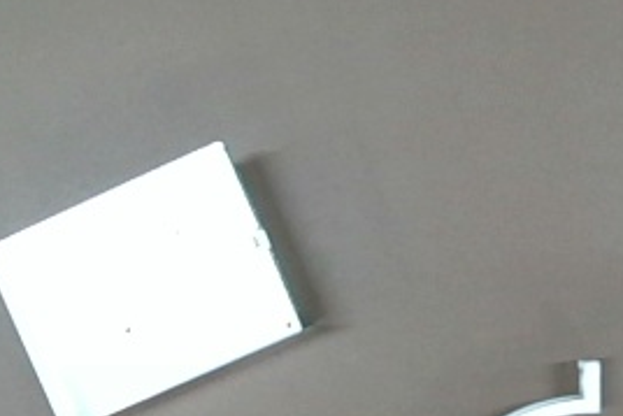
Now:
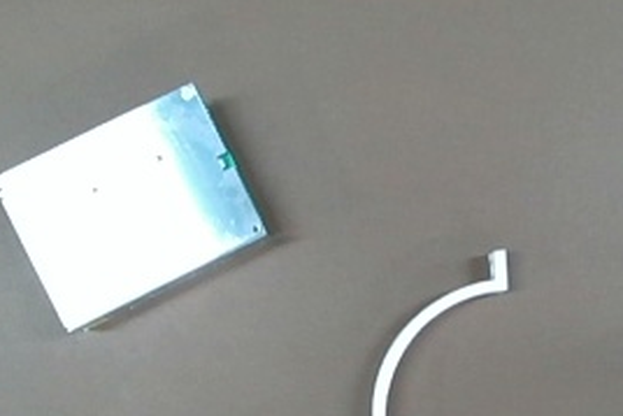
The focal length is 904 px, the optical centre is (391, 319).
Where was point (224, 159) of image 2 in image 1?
[256, 235]
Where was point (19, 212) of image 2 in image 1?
[13, 289]
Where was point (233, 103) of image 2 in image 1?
[275, 159]
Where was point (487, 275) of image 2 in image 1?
[575, 389]
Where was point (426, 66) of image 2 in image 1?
[515, 122]
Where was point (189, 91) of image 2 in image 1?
[217, 151]
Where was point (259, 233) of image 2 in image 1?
[294, 329]
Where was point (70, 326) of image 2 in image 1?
out of view
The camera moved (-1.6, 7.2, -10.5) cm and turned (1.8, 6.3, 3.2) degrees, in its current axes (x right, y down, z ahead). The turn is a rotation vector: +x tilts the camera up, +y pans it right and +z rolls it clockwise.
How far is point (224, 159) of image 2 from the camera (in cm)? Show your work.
Same point in image 1: (256, 235)
Lens distortion: small
With the camera's turn undone = (256, 235) rotated by (-1.8, -6.3, -3.2) degrees = (149, 273)
Disparity in y = 273 - 159 = 114 px
Pixels from centre = 273 - 319 = -46 px
Depth = (focal length * move down - pixels from centre * move ahead) / disparity = (904 * 7.2 - (-46) * (-10.5)) / 114 = (6508.8 - 483) / 114 = 6025.8 / 114 = 52.9 cm
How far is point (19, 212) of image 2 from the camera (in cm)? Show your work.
Same point in image 1: (13, 289)
Lens distortion: small
With the camera's turn undone = (13, 289) rotated by (-1.8, -6.3, -3.2) degrees = (-110, 342)
Disparity in y = 342 - 212 = 130 px
Pixels from centre = 342 - 319 = 23 px
Depth = (focal length * move down - pixels from centre * move ahead) / disparity = (904 * 7.2 - 23 * (-10.5)) / 130 = (6508.8 - (-241.5)) / 130 = 6750.3 / 130 = 51.9 cm
